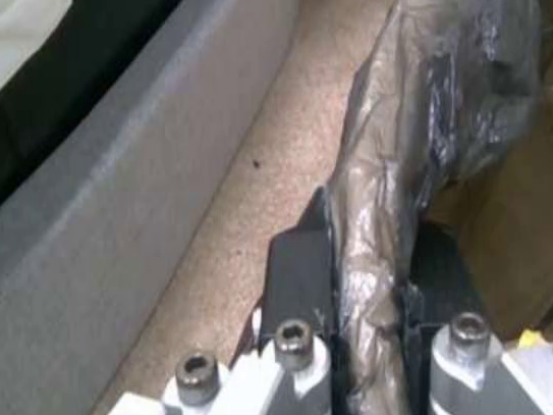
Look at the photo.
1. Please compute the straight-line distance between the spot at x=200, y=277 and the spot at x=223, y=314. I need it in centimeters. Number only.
4.7
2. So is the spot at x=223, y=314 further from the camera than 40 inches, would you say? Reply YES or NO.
NO
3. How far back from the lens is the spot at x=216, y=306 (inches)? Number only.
21.1
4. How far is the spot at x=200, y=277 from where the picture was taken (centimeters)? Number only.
55.8
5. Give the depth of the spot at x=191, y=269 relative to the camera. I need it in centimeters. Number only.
56.6
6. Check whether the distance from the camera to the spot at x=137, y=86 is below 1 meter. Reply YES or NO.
YES
